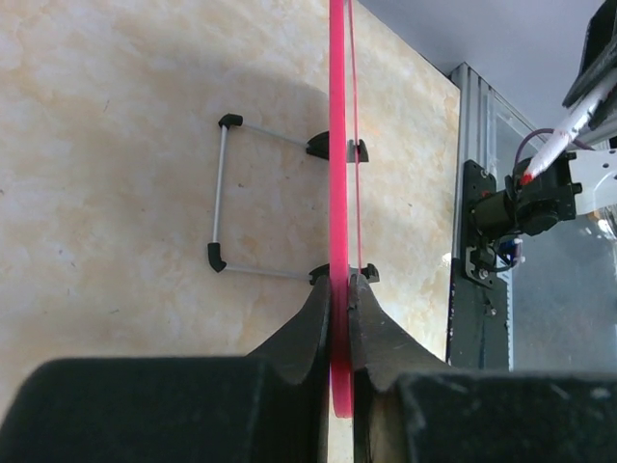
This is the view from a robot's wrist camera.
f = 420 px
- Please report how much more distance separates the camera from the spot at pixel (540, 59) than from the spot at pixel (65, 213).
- The front-to-back separation from the spot at pixel (65, 213) back to the spot at pixel (540, 59) is 0.378 meters.
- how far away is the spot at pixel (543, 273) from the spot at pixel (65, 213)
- Going straight from the spot at pixel (65, 213) to the spot at pixel (543, 273) covers 0.675 meters.
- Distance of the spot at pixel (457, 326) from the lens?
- In this image, the depth of the spot at pixel (457, 326) is roughly 0.514 meters.
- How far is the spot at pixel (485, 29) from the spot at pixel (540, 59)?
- In the real scene, the spot at pixel (485, 29) and the spot at pixel (540, 59) are separated by 0.118 meters, point to point.
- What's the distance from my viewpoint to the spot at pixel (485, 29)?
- Along the camera's viewing axis, the spot at pixel (485, 29) is 0.676 meters out.
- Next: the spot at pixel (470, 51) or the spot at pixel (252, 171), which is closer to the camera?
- Of the spot at pixel (470, 51) and the spot at pixel (252, 171), the lower depth value goes to the spot at pixel (252, 171).
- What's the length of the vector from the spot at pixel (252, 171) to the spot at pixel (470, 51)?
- The distance from the spot at pixel (252, 171) to the spot at pixel (470, 51) is 0.525 meters.
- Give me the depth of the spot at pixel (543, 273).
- Seen from the camera, the spot at pixel (543, 273) lies at a depth of 0.668 meters.
